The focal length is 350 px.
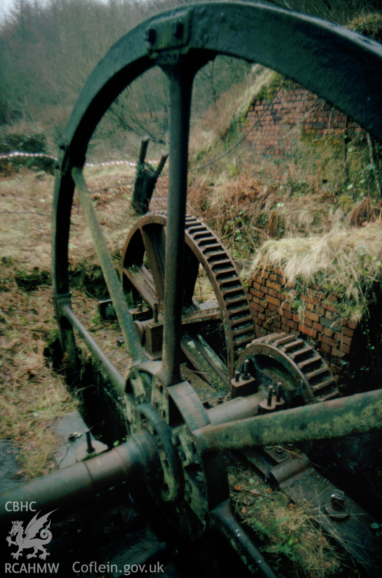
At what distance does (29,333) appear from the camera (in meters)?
4.36

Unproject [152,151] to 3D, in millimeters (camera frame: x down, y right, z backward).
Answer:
(-6480, -1819, -16359)

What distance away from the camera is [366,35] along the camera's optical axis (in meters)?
6.38

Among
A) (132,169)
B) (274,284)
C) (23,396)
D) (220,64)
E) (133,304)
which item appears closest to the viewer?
(23,396)

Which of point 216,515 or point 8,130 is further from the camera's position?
point 8,130

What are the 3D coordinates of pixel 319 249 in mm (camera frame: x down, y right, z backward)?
(-437, 1440, -3902)

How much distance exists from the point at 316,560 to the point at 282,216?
5.11 meters

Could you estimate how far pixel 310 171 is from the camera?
6.78 m

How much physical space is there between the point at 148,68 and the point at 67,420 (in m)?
2.79

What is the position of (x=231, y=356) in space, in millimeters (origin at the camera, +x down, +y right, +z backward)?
(652, 398, -3387)

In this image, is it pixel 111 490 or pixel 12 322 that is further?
pixel 12 322

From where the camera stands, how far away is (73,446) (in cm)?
279

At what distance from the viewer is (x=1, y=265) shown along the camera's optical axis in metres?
5.30

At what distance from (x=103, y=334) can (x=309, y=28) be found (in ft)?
14.9

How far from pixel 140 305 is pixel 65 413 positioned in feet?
5.54

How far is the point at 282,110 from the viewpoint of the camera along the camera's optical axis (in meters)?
7.43

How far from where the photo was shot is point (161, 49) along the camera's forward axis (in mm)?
1229

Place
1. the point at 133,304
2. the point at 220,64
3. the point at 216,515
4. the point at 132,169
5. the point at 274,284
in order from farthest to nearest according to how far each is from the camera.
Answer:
the point at 220,64 → the point at 132,169 → the point at 133,304 → the point at 274,284 → the point at 216,515

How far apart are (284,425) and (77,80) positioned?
60.0ft

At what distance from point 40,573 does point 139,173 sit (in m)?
7.28

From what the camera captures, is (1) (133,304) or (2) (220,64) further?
(2) (220,64)

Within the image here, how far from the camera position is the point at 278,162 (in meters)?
7.52

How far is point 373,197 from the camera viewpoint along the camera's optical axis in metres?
5.30
